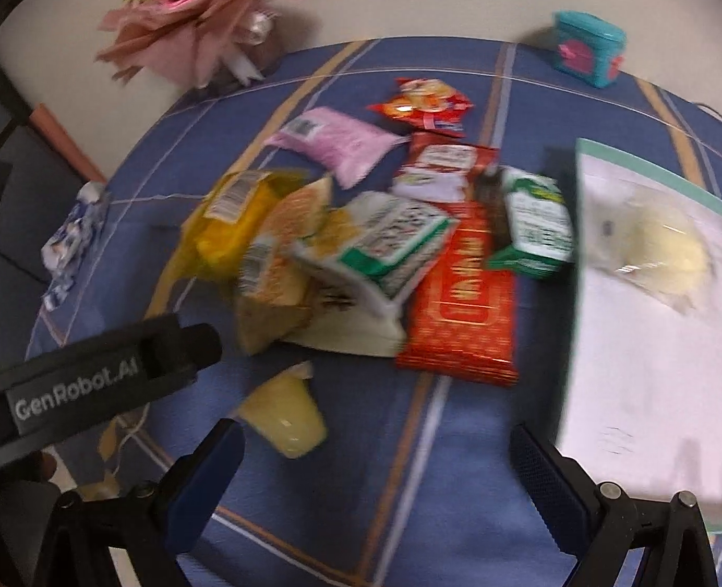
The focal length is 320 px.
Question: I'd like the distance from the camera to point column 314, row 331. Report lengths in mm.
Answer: The depth is 168 mm.

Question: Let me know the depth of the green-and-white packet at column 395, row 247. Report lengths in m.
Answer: Approximately 0.141 m.

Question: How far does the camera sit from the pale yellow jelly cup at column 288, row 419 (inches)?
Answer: About 5.4 in from the camera.

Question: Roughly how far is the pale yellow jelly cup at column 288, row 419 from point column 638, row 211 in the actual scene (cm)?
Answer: Estimated: 22.0 cm.

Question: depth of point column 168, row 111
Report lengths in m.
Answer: About 0.516 m.

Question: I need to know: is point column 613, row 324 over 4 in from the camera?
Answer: yes

